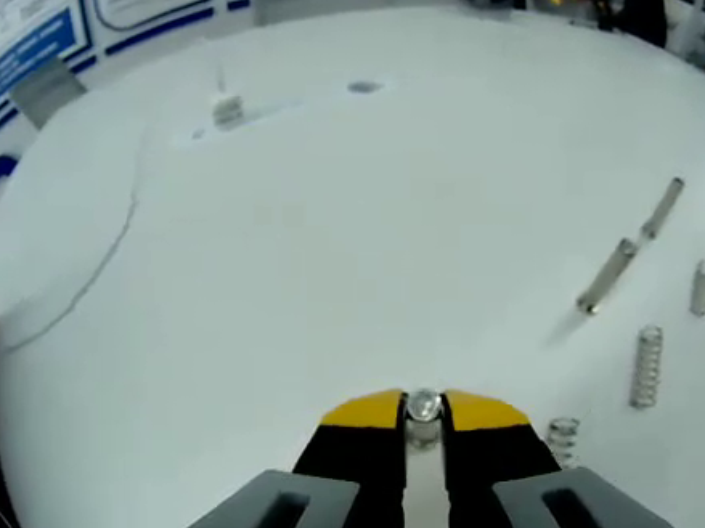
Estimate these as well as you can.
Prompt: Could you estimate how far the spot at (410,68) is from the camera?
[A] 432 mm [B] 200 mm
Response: [A] 432 mm

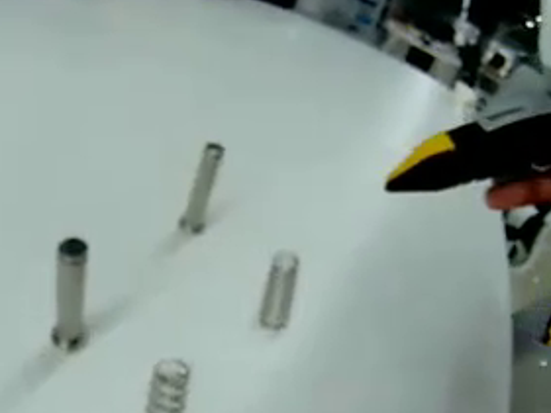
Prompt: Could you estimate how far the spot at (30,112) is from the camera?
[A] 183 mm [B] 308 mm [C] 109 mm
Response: [B] 308 mm

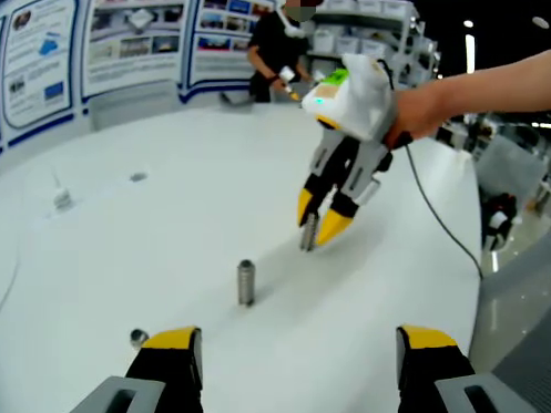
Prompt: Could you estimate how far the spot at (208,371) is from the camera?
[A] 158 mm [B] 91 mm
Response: [A] 158 mm

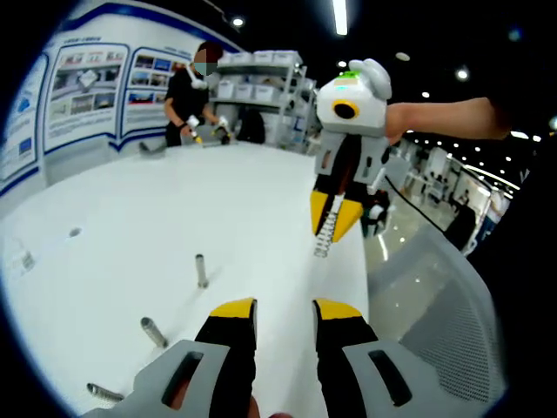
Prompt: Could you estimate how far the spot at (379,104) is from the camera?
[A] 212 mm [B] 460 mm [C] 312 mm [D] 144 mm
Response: [D] 144 mm

